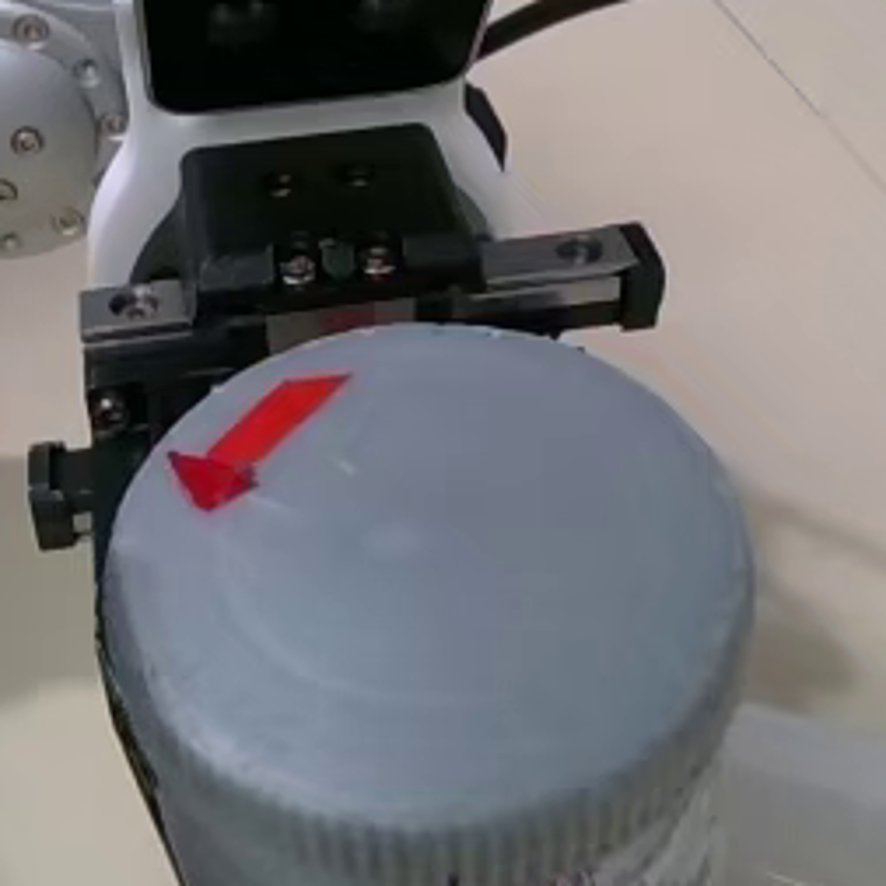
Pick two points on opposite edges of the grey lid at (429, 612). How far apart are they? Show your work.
Physical size ≈ 4.2 cm
Edges: (106, 612), (747, 612)
Apparent size = 747 − 106 = 641 px
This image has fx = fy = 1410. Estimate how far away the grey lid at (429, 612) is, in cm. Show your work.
Depth = focal length × physical size ÷ apparent size = 1410 × 4.2 ÷ 641 = 9.2 cm
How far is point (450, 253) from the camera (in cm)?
17.6
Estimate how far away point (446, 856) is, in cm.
7.9
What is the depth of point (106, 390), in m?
0.18
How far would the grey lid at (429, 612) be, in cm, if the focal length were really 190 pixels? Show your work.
Depth = focal length × physical size ÷ apparent size = 190 × 4.2 ÷ 641 = 1.2 cm
